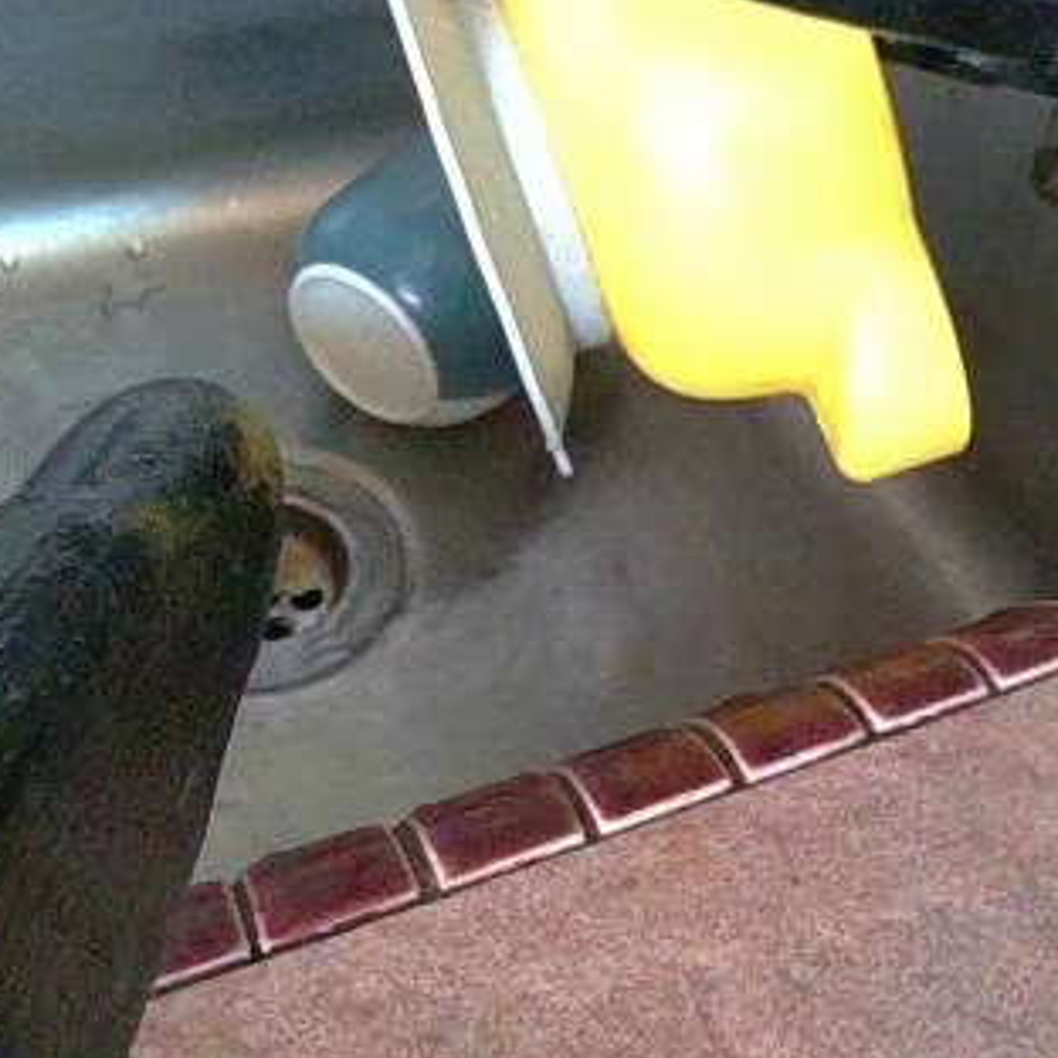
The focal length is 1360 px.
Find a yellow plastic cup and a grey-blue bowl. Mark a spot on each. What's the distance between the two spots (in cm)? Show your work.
Yellow plastic cup: pixel (703, 167), depth ≈ 20.7 cm
Grey-blue bowl: pixel (391, 286), depth ≈ 38.1 cm
Offset in the image plane ≈ 7.5 cm
Depth offset = 38.1 − 20.7 = 17.4 cm
Straight-line distance = √(offset in the image plane² + depth offset²) = √(7.5² + 17.4²) = 18.9 cm
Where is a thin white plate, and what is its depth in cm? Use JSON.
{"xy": [469, 201], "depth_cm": 21.2}
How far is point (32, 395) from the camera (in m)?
0.416
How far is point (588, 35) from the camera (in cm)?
20.6
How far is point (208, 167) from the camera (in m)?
0.459
